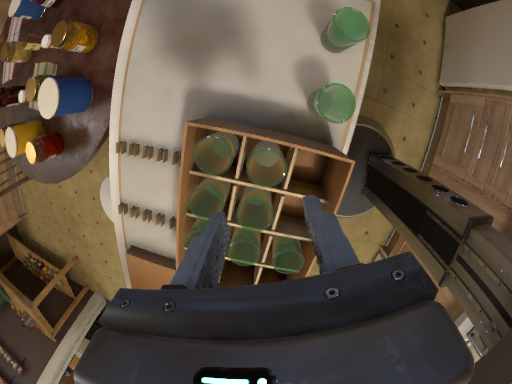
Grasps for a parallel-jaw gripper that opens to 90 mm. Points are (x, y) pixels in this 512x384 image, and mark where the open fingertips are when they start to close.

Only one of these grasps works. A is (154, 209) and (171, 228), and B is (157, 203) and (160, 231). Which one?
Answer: B

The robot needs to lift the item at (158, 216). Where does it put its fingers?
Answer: [[158, 229], [164, 206]]

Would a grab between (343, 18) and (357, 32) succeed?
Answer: No

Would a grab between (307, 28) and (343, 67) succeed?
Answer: No

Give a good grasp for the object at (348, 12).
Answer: [[324, 13], [362, 49]]

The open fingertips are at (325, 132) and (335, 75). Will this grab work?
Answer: Yes

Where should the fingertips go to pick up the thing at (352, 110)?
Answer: [[327, 77], [330, 129]]

